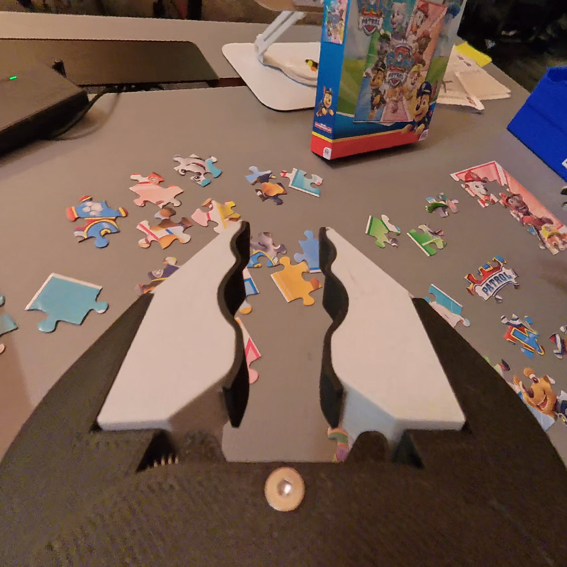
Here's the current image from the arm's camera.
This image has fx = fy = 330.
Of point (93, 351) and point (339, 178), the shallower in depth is point (93, 351).
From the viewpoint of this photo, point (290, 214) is 35 cm away.
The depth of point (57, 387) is 7 cm.
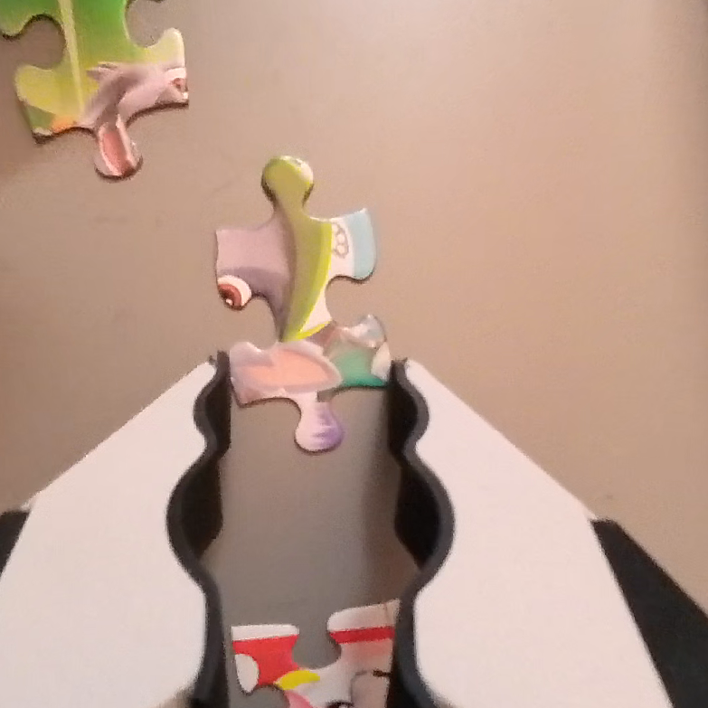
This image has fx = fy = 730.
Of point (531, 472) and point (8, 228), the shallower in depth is point (531, 472).
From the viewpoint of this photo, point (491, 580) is 8 cm away.
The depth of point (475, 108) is 17 cm.
